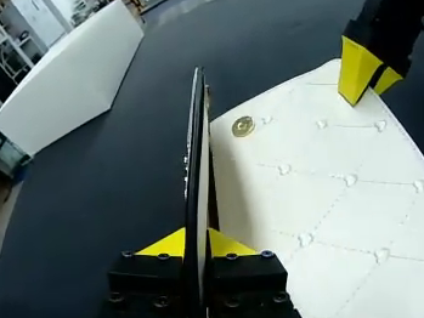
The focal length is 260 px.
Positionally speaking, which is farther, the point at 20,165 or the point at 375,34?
the point at 20,165

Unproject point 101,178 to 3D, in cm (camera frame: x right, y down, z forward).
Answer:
(-15.3, 2.8, 33.5)

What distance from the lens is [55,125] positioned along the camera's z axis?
0.482m

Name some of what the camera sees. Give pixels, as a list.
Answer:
- brass snap (242, 125)

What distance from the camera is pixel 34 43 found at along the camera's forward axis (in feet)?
10.918

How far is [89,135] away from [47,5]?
5.415 metres

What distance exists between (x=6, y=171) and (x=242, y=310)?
3799mm

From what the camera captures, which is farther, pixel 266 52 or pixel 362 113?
pixel 266 52

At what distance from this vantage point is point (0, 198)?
270.3 cm

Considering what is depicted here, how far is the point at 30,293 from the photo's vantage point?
25.3cm

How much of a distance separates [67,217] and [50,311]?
139 mm

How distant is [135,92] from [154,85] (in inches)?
1.85

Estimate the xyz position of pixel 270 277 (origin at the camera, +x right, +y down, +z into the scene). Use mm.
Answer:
(20, 40, 79)

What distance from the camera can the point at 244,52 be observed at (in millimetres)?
370

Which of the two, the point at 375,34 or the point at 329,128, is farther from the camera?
the point at 329,128

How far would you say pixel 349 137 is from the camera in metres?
0.151

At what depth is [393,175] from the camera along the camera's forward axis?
0.119m

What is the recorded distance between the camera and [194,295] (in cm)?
9.0
